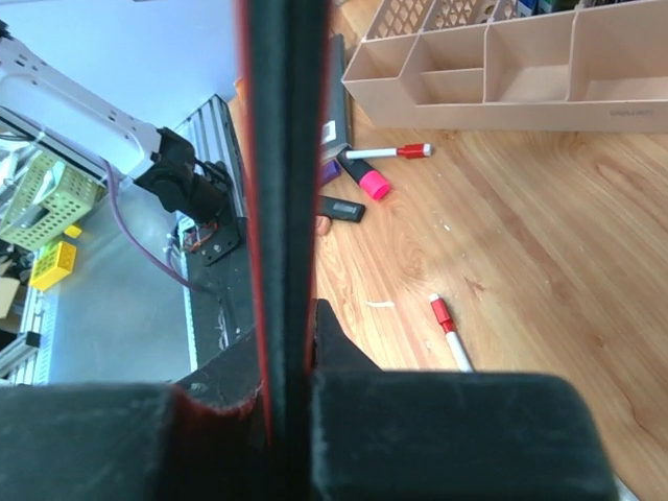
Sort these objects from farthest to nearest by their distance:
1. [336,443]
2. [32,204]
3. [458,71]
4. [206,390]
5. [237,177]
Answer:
1. [32,204]
2. [237,177]
3. [458,71]
4. [206,390]
5. [336,443]

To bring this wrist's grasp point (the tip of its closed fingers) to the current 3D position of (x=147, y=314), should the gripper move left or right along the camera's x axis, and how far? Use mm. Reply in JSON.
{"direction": "left", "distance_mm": 281}

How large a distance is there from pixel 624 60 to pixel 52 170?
973mm

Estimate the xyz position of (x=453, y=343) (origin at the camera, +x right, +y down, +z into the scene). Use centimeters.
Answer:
(10.8, 8.5, 41.1)

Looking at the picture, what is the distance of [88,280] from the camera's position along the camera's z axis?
84.2cm

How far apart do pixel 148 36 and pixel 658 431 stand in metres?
0.881

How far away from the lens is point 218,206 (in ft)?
2.228

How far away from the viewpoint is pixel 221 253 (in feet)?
2.123

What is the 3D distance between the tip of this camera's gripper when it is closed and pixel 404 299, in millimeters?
328

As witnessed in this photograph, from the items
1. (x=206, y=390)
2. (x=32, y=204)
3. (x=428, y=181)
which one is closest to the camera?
(x=206, y=390)

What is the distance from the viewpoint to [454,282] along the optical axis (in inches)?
17.44

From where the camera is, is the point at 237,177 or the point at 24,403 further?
the point at 237,177

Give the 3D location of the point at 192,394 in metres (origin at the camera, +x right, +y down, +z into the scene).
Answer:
(-0.023, 0.023, 0.071)

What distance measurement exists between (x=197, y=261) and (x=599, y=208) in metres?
0.527

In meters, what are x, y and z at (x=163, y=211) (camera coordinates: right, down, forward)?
(-0.310, -0.071, 0.803)

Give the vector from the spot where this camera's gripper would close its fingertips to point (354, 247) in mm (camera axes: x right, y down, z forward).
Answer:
(34, -20, 382)

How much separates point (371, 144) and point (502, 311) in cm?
28.7

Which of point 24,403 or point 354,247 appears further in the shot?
point 354,247

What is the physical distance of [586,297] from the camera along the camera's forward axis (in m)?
0.374

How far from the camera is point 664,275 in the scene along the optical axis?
352 mm

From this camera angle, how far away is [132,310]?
720mm

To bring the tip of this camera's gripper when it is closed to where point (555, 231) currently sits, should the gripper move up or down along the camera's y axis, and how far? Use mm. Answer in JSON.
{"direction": "up", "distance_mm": 35}

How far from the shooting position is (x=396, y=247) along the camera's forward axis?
1.638 feet

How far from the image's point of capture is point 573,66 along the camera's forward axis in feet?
1.346

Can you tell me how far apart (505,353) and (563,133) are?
229 millimetres

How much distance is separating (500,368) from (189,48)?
760 millimetres
